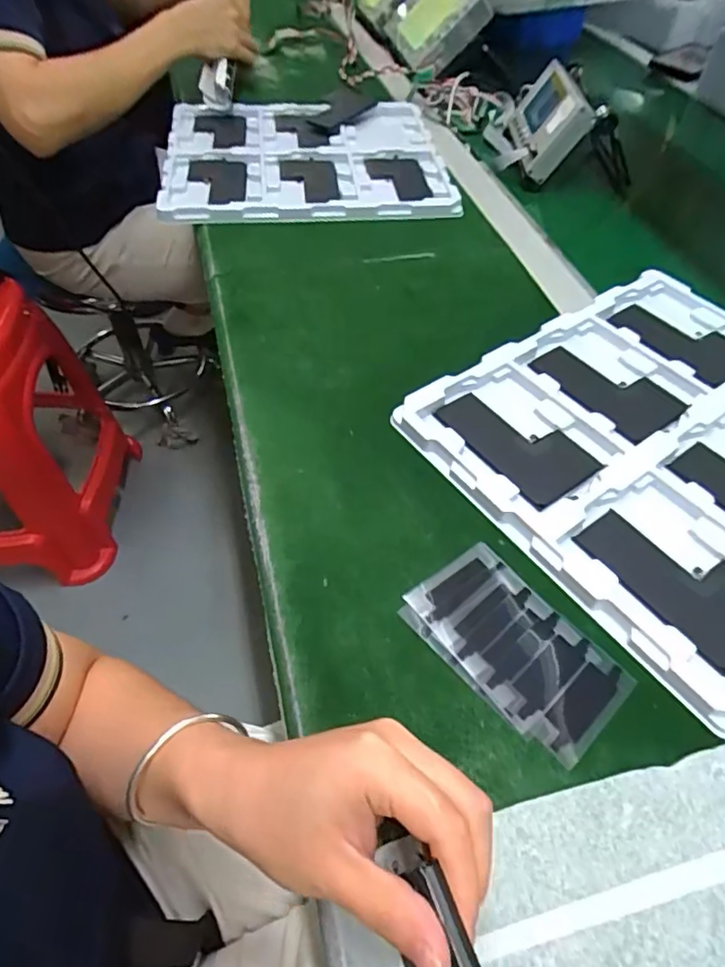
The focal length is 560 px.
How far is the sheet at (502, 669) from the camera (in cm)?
31.6
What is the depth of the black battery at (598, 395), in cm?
44.1
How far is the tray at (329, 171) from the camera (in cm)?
68.3
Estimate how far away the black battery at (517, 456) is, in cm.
40.5
